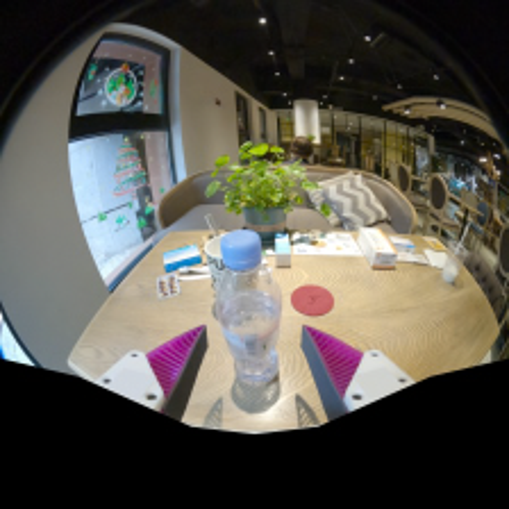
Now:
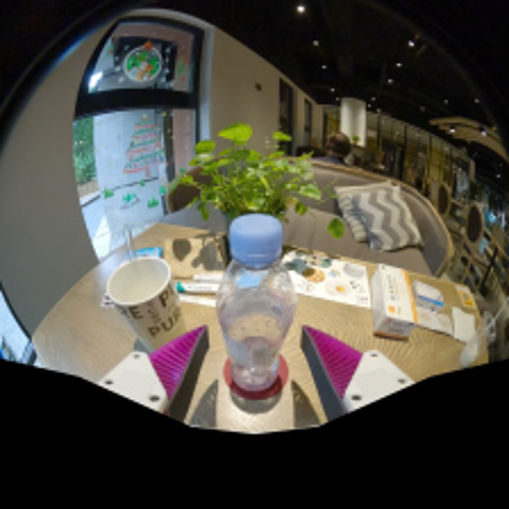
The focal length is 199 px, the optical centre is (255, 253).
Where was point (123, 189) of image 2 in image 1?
[115, 212]
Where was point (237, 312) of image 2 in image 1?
moved
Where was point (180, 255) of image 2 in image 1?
hidden
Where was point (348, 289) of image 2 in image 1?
[344, 248]
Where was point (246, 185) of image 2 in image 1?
[264, 187]
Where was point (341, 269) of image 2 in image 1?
[335, 237]
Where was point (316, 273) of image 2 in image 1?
[320, 242]
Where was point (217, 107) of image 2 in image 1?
[186, 127]
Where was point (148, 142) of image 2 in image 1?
[131, 164]
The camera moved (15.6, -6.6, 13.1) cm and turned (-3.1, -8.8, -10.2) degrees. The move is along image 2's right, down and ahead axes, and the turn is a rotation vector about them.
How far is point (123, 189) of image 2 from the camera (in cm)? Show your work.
In image 1: (115, 212)
Lens distortion: too large to triangulate
Estimated depth ≈ 101.5 cm
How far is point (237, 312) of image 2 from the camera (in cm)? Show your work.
In image 1: it moved, so can't triangulate
Estimated depth ≈ 11.8 cm
